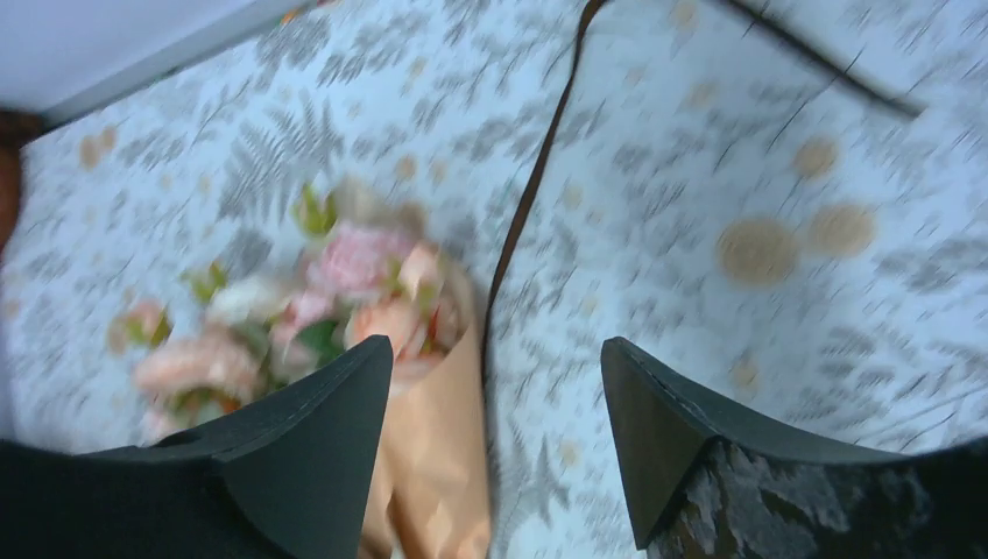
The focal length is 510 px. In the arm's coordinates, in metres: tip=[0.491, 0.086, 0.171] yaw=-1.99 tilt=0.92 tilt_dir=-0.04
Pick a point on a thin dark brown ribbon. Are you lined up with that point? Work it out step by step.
Thin dark brown ribbon: pixel (804, 49)
Spot straight below the gripper: (624, 304)
Gap right in the image ≈ 0.091 m
Gap up in the image ≈ 0.132 m
Image right, in the arm's axes = (cos(yaw), sin(yaw)) = (cos(-1.99), sin(-1.99)) = (-0.407, -0.913)
Image up, in the arm's axes = (-sin(yaw), cos(yaw)) = (0.913, -0.407)
Move = gap right × image right + gap up × image up = 0.091 × (-0.407, -0.913) + 0.132 × (0.913, -0.407) = (0.083, -0.137) m
Goal = tip + move = (0.491, 0.086) + (0.083, -0.137) = (0.574, -0.051) m
Distance to move = √(0.083² + (-0.137)²) = 0.160 m
Lined up (within 0.02 m)? 0.160 ≥ 0.02, so no
